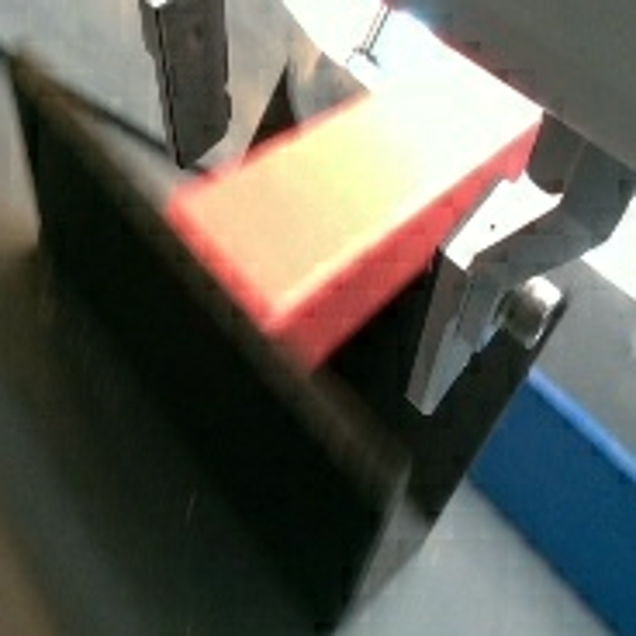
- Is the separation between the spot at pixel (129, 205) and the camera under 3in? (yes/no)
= no
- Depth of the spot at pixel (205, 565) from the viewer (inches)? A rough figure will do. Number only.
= 4
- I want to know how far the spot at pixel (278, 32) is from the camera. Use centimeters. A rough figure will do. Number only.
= 59
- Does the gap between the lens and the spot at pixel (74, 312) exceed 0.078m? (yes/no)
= yes
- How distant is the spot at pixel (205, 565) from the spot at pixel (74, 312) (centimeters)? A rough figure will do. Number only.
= 7
